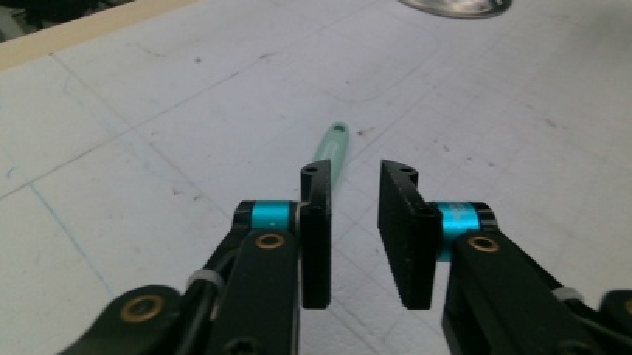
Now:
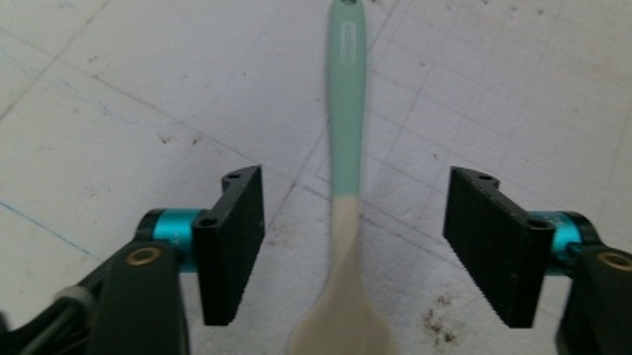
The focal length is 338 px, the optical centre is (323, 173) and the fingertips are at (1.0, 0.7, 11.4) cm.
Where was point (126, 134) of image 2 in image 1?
[152, 182]
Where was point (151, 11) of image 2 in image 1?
[205, 113]
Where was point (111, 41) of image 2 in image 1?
[171, 125]
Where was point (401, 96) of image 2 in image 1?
[361, 201]
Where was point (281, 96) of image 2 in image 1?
[269, 182]
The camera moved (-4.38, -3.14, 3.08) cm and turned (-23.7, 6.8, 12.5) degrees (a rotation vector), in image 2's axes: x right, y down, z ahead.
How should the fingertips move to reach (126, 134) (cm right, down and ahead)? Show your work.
Same point in image 1: (152, 182)
Lens distortion: small
With the camera's turn undone = (152, 182) rotated by (23.7, -6.8, -12.5) degrees = (77, 80)
Disparity in y = 80 - 134 = -54 px
Pixels from centre = 80 - 173 = -93 px
Depth = (focal length × move down - pixels from centre × move ahead) / disparity = (338 × (-3.14) - (-93) × 3.08) / (-54) = (-1061.32 - (-286.44)) / (-54) = -774.88 / (-54) = 14.3 cm
Right of the camera = (x - centre x) × depth / focal length = (126 - 323) × 14.3 / 338 = -8.3 cm
Down from the camera = (y - centre y) × depth / focal length = (134 - 173) × 14.3 / 338 = -1.7 cm
From the fingertips = (right, down, depth) - fingertips = (-8.3, -1.7, 14.3) - (1.0, 0.7, 11.4) = (-9.3, -2.4, 2.9) cm
Would closing now pinch that exact spot? no
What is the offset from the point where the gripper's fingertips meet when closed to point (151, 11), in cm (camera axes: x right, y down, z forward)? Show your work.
Same point in image 1: (205, 113)
Lens distortion: small
With the camera's turn undone = (205, 113) rotated by (23.7, -6.8, -12.5) degrees = (102, -19)
Disparity in x = 102 - 151 = -49 px
Pixels from centre = 102 - 323 = -221 px
Depth = (focal length × move right - pixels from centre × move ahead) / disparity = (338 × (-4.38) - (-221) × 3.08) / (-49) = (-1480.44 - (-680.68)) / (-49) = -799.76 / (-49) = 16.3 cm
Right of the camera = (x - centre x) × depth / focal length = (151 - 323) × 16.3 / 338 = -8.3 cm
Down from the camera = (y - centre y) × depth / focal length = (11 - 173) × 16.3 / 338 = -7.8 cm
From the fingertips = (right, down, depth) - fingertips = (-8.3, -7.8, 16.3) - (1.0, 0.7, 11.4) = (-9.3, -8.5, 4.9) cm
Would closing now pinch that exact spot? no
